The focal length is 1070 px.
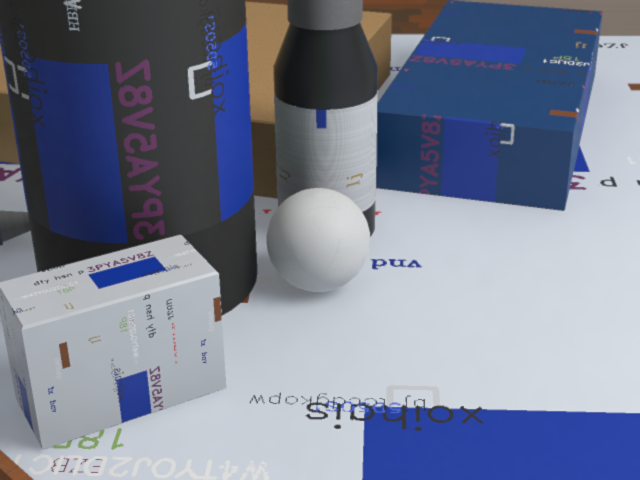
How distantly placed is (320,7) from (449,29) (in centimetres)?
19.6

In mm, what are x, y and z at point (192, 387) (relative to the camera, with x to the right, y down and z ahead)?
(-43, 50, 361)

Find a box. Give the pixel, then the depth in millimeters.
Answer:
[113,338], 337 millimeters

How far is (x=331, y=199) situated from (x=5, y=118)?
0.663 ft

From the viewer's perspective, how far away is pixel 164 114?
0.360m

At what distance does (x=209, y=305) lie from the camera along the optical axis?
1.149 ft

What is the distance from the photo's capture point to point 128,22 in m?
0.342

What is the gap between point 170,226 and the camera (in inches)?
14.95

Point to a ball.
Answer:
[318,240]

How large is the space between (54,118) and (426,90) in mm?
206

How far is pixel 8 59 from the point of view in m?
0.366

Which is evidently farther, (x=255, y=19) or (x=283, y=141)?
(x=255, y=19)

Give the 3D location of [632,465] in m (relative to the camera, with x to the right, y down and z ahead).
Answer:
(0.097, 0.070, 0.332)

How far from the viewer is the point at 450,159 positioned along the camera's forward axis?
0.488 meters

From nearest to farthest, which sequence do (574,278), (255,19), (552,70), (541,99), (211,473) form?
(211,473) < (574,278) < (541,99) < (552,70) < (255,19)

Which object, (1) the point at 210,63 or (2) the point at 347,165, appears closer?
(1) the point at 210,63

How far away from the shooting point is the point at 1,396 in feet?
1.205

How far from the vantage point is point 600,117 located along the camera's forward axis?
1.906 feet

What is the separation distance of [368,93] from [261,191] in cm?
9.0
